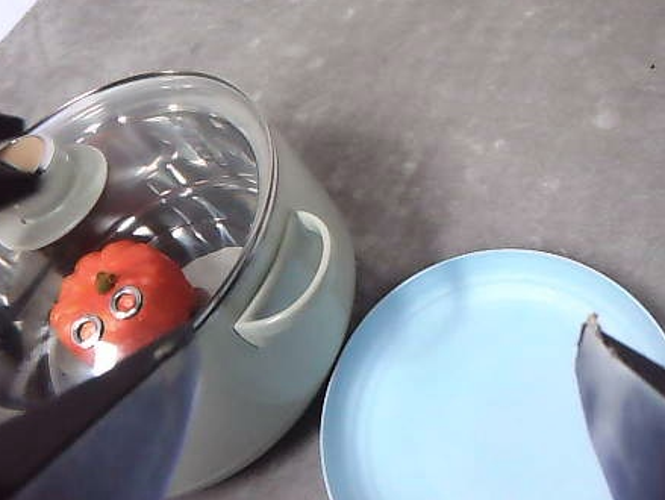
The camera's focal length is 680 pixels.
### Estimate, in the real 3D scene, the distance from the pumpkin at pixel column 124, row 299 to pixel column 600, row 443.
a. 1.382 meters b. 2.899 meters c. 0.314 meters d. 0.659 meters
c

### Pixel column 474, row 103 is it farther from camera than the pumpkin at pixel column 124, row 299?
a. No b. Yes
b

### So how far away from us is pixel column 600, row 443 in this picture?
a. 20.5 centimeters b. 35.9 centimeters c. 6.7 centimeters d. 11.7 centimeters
d

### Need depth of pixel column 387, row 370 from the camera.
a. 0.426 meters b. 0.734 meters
a

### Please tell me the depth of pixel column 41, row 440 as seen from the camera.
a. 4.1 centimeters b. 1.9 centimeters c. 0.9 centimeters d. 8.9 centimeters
d

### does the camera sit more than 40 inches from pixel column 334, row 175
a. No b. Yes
a

